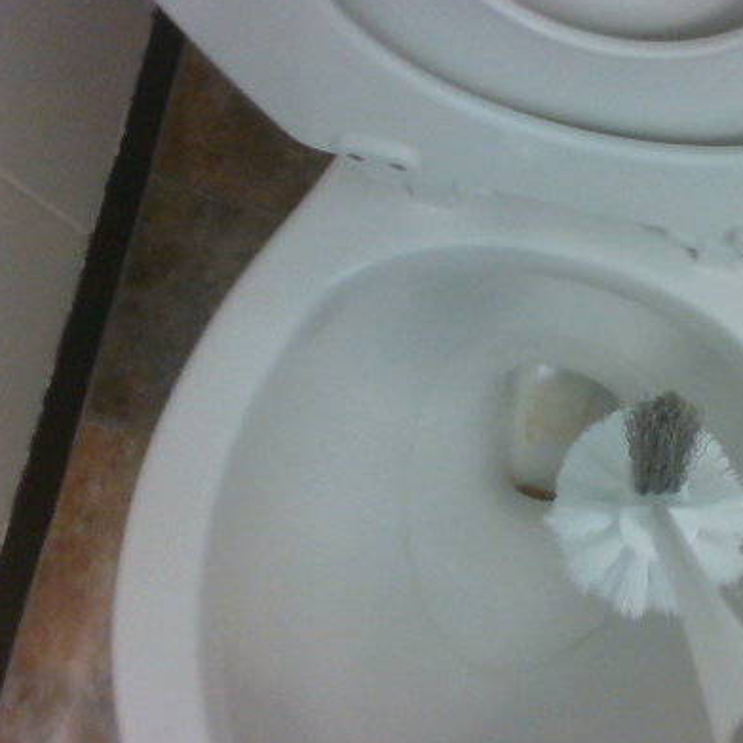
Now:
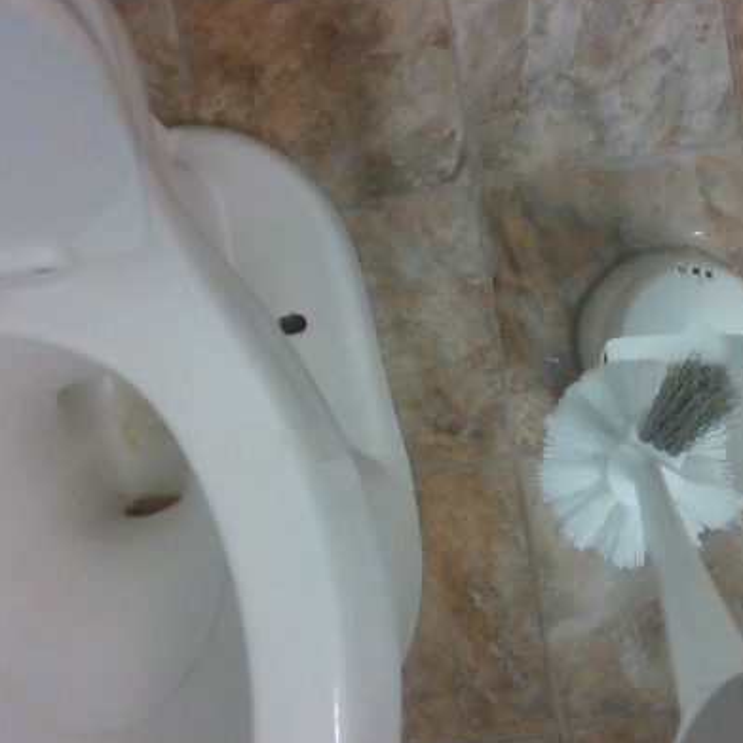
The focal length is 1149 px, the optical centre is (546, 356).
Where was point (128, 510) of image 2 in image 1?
[518, 488]
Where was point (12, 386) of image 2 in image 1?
[503, 349]
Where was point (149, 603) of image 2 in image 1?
[544, 575]
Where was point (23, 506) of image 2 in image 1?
[460, 452]
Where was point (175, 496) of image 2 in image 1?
[552, 497]
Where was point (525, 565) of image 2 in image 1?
out of view
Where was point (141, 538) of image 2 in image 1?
[537, 519]
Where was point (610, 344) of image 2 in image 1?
out of view
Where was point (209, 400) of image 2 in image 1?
out of view
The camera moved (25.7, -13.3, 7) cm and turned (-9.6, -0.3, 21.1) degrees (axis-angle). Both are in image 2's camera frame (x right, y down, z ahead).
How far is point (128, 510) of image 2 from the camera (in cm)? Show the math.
Same point in image 1: (518, 488)
Lens distortion: small
With the camera's turn undone = (518, 488) rotated by (9.6, 0.3, -21.1) degrees = (538, 299)
Parallax in x = 538 - 128 = 410 px
Pixels from centre = 538 - 546 = -8 px
Depth = (focal length * move right - pixels from centre * move ahead) / parallax = (1149 * 25.7 - (-8) * 7) / 410 = (29529.3 - (-56)) / 410 = 29585.3 / 410 = 72.2 cm
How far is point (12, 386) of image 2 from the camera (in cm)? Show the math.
Same point in image 1: (503, 349)
Lens distortion: small
With the camera's turn undone = (503, 349) rotated by (9.6, 0.3, -21.1) degrees = (473, 174)
Parallax in x = 473 - 12 = 461 px
Pixels from centre = 473 - 546 = -73 px
Depth = (focal length * move right - pixels from centre * move ahead) / parallax = (1149 * 25.7 - (-73) * 7) / 461 = (29529.3 - (-511)) / 461 = 30040.3 / 461 = 65.2 cm
